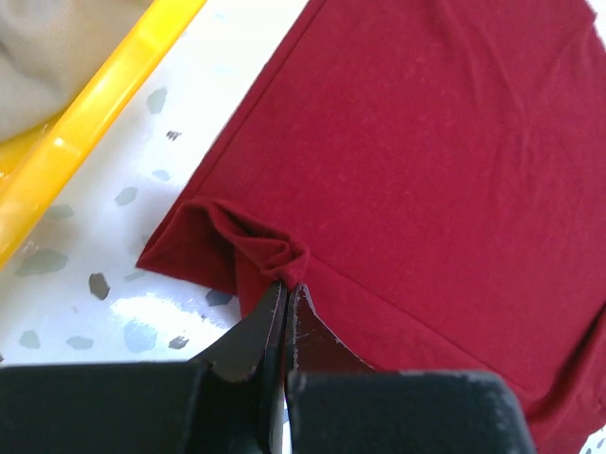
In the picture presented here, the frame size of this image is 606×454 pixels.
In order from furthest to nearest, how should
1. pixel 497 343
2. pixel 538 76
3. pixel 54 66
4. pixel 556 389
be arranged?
pixel 556 389, pixel 497 343, pixel 538 76, pixel 54 66

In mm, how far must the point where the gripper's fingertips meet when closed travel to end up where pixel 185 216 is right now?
75

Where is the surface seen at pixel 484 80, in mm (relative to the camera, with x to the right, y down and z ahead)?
(137, -117, 286)

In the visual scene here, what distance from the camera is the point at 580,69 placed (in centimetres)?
34.7

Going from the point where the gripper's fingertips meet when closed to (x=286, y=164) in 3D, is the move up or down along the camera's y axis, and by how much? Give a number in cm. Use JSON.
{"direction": "up", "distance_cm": 6.3}

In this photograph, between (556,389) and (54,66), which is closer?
(54,66)

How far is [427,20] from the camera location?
0.25m

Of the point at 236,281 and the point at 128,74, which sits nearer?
the point at 128,74

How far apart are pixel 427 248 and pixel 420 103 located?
0.11 m

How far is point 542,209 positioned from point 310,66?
10.83 inches

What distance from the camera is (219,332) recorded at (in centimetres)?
21.3

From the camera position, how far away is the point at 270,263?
0.516 ft

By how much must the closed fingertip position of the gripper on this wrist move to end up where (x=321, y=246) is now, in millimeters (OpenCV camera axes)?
(16, -14, 88)

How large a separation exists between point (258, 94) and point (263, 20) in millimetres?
39

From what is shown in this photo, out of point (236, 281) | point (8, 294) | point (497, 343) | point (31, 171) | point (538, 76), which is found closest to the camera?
point (31, 171)

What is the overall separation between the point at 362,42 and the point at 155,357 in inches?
8.71

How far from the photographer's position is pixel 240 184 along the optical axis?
204mm

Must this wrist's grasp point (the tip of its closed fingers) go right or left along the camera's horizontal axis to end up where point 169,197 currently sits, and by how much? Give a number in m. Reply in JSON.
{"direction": "left", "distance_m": 0.063}

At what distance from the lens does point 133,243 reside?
18.3 cm

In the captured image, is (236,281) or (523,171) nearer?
(236,281)

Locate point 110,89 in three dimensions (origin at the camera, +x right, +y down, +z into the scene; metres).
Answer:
(-0.063, -0.044, 0.115)

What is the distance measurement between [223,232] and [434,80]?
186 millimetres

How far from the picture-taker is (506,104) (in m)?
0.30

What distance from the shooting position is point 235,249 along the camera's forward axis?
20.4cm

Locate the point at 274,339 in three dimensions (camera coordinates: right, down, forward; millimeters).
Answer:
(-9, 27, 91)

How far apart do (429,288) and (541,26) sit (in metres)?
0.24

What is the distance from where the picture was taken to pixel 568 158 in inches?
14.26
